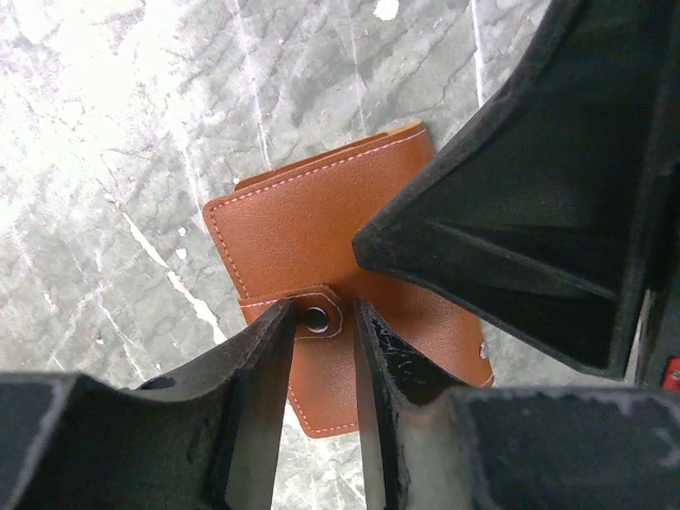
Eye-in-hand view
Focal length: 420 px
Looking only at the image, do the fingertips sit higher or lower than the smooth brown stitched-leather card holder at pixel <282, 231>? Lower.
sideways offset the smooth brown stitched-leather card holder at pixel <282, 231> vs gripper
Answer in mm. Left: 21 millimetres.
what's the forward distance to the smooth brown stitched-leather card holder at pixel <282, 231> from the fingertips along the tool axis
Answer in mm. 17 millimetres.
